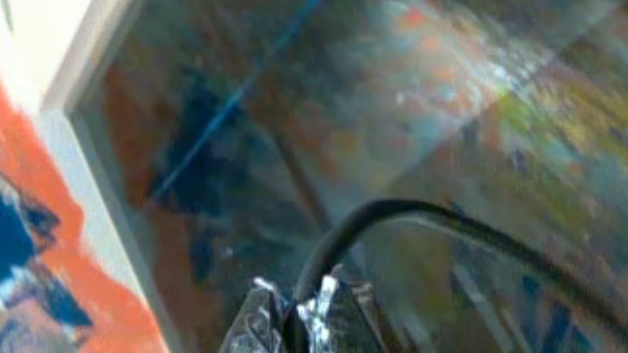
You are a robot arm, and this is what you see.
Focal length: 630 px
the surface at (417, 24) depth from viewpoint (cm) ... 231
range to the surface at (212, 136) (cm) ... 145
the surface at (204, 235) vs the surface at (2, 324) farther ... surface at (204, 235)
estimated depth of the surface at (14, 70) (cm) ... 122
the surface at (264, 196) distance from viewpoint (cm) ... 143
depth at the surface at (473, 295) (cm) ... 166
